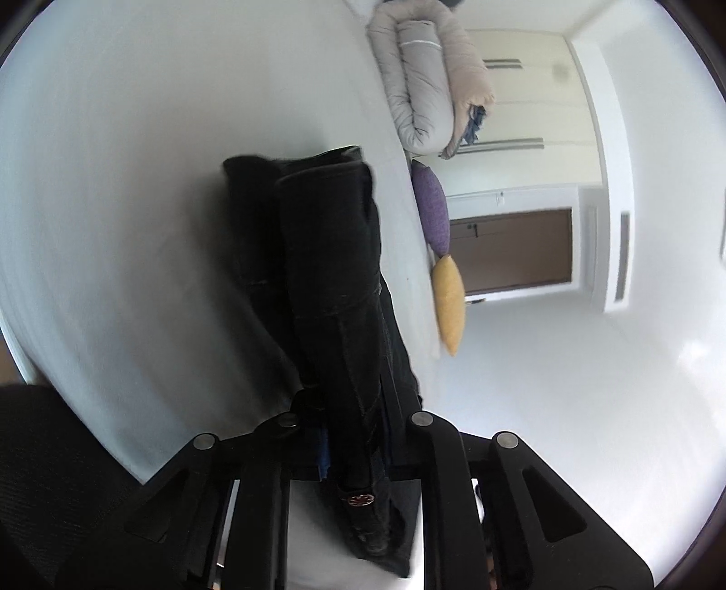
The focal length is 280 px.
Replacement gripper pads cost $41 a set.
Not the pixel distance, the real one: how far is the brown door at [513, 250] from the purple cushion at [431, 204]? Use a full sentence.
distance from the brown door at [513, 250] to the purple cushion at [431, 204] is roughly 2533 mm
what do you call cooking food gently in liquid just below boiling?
Simmering
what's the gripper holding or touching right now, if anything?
It appears to be gripping a dark piece of clothing.
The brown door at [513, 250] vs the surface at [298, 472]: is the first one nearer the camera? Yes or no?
no
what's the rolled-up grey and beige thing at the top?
Rolled-up bedding, like a quilt or blanket
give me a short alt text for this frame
Wrist-camera view of a gripper in a bedroom
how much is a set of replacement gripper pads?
$41
